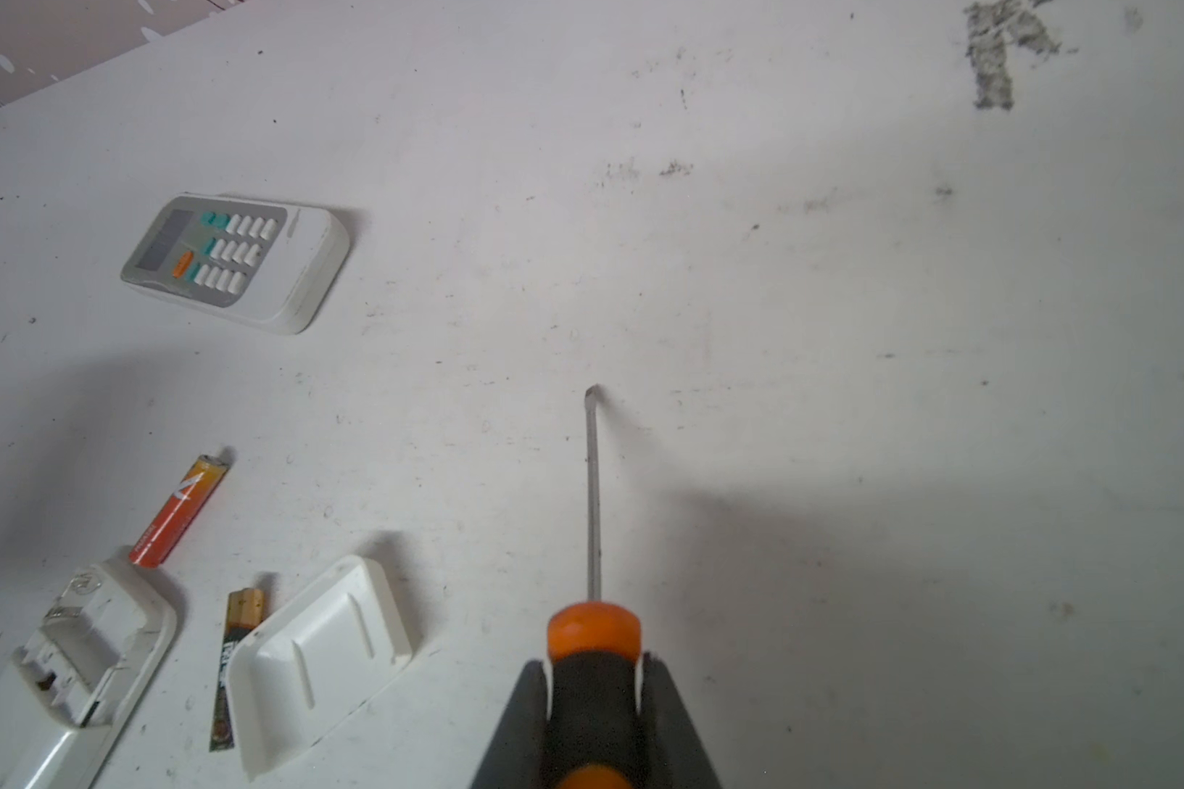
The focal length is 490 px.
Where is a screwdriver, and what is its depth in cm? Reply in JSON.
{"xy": [594, 631], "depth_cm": 8.9}
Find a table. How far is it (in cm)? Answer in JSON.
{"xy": [880, 431], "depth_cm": 12.6}
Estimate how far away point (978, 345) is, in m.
0.13
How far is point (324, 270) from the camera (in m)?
0.21
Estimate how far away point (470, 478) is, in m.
0.16
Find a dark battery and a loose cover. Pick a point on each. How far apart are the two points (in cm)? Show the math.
Dark battery: at (236, 630), depth ≈ 15.7 cm
Loose cover: at (324, 655), depth ≈ 15.2 cm
Difference in the image plane ≈ 3.2 cm
Depth difference = 15.7 - 15.2 = 0.5 cm
Distance = sqrt(difference in the image plane^2 + depth difference^2) = sqrt(3.2^2 + 0.5^2) = 3.2 cm
